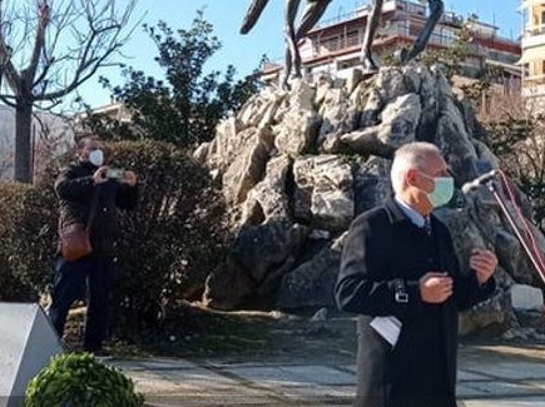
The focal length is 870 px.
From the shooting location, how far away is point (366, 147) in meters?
10.5

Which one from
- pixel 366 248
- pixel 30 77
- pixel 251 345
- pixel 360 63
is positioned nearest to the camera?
pixel 366 248

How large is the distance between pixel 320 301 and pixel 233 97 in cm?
703

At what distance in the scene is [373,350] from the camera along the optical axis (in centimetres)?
335

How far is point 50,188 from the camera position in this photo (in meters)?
8.13

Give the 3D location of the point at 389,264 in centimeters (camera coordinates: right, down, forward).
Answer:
(44, 23, 335)

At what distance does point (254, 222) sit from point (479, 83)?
15326 mm

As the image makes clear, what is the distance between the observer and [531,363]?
7406mm

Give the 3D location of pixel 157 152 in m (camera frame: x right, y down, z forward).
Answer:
(-1.10, -0.49, 8.25)

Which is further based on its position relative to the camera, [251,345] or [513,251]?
[513,251]

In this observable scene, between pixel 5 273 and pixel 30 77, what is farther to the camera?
pixel 30 77

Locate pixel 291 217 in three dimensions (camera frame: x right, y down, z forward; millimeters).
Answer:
(213, 157, 10066)

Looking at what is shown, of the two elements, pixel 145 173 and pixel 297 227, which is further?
pixel 297 227

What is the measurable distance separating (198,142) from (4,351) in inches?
416

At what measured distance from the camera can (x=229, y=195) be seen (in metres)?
11.2

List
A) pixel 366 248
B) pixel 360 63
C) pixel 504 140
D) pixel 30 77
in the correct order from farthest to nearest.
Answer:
pixel 504 140, pixel 30 77, pixel 360 63, pixel 366 248

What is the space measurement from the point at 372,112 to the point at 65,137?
16354 mm

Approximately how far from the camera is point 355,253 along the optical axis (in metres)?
3.34

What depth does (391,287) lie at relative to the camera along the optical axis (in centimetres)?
324

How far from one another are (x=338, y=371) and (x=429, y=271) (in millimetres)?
3506

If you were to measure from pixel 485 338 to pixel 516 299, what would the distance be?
0.78 meters

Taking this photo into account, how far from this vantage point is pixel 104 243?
683 cm

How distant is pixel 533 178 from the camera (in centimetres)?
2677
